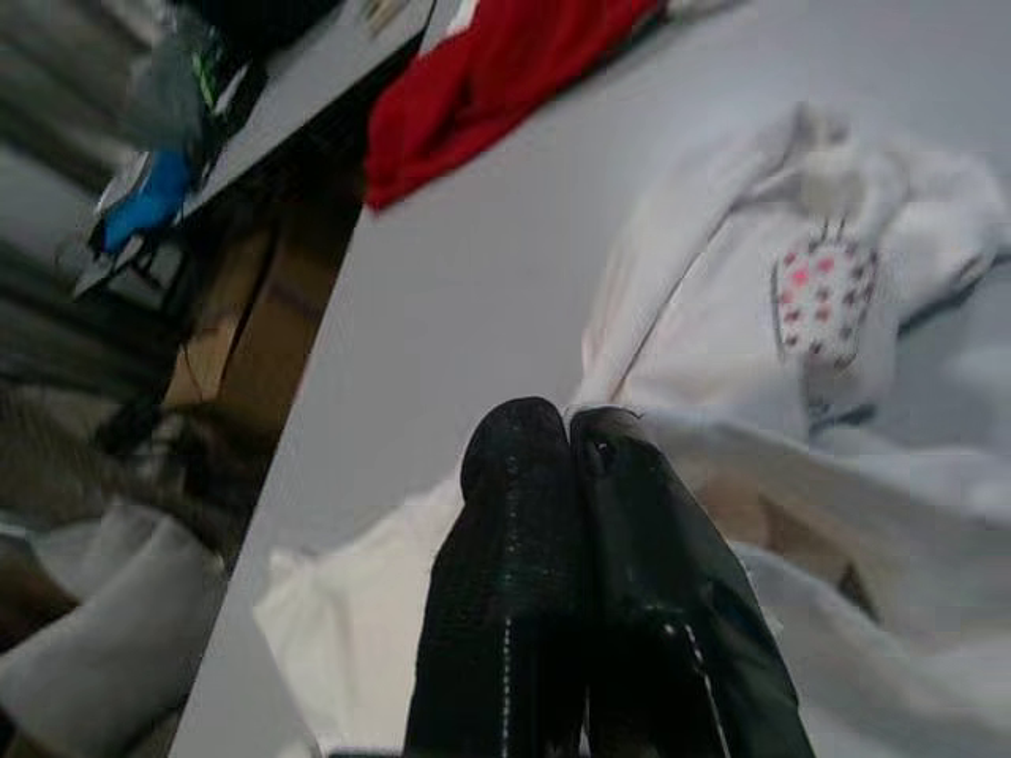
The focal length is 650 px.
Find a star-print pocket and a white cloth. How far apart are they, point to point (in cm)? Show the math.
Star-print pocket: at (823, 277), depth ≈ 23.2 cm
White cloth: at (683, 348), depth ≈ 24.3 cm
Offset in the image plane ≈ 5.4 cm
Depth offset = 24.3 - 23.2 = 1.1 cm
Distance = √(offset in the image plane² + depth offset²) = √(5.4² + 1.1²) = 5.5 cm
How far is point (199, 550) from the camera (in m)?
1.009
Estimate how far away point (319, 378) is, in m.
0.588
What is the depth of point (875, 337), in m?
0.234
